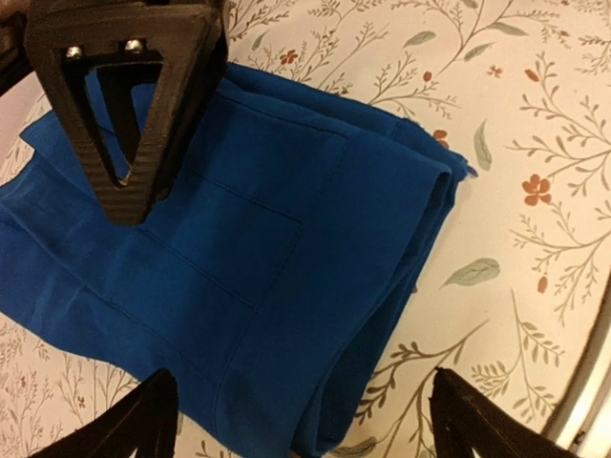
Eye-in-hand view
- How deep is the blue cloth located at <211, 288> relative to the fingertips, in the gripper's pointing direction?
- 0.061 m
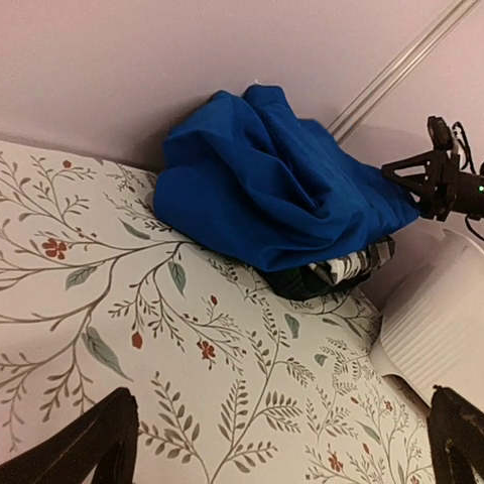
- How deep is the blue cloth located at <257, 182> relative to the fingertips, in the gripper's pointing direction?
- 0.191 m
